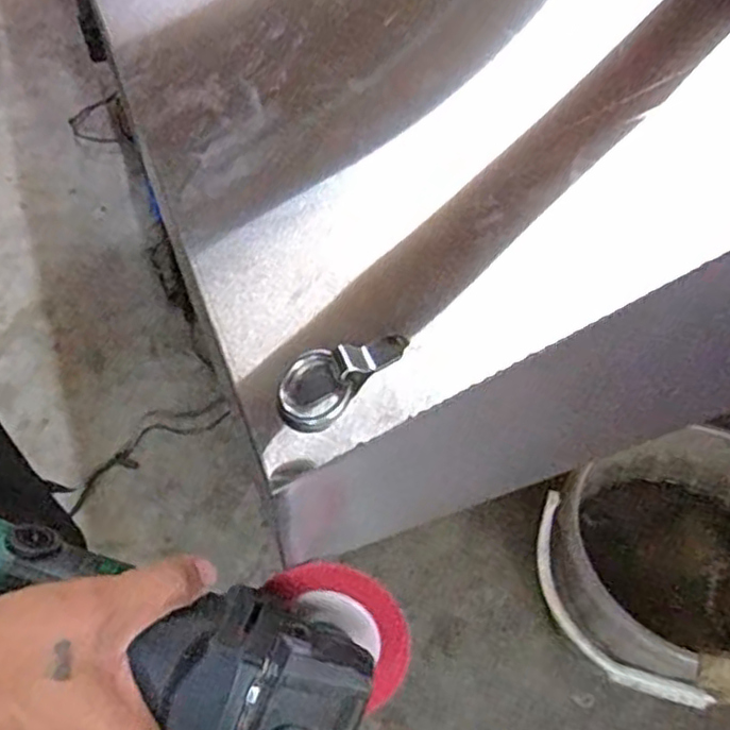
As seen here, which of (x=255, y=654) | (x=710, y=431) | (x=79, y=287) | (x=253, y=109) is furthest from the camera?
(x=79, y=287)

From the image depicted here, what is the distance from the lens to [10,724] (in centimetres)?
29.0

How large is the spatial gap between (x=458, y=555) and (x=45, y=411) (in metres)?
0.758

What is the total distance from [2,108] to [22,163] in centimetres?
18.7

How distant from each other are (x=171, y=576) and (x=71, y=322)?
122.1 cm

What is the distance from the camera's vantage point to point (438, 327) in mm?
884

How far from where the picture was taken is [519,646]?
1.077 meters

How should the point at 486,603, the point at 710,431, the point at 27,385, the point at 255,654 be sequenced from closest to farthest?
the point at 255,654
the point at 710,431
the point at 486,603
the point at 27,385

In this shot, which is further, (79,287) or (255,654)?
(79,287)

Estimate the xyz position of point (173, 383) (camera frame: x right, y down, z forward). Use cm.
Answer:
(-34.7, 3.3, 133.2)

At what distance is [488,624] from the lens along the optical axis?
3.596 feet

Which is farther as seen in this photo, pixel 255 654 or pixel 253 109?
pixel 253 109

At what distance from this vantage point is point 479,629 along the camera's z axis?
3.584 ft

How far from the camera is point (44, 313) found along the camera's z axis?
144.8 centimetres

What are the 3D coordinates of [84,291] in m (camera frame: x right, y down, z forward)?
(-0.566, -0.148, 1.479)

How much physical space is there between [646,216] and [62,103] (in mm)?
1547

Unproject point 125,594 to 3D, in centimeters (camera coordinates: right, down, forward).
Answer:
(-10.2, 9.8, 31.3)

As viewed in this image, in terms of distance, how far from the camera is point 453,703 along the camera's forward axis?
104.0 cm

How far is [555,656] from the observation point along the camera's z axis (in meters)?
1.067

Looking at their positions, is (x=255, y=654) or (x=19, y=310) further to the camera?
(x=19, y=310)

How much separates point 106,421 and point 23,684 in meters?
1.035

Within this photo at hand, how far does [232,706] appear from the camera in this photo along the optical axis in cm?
31.7
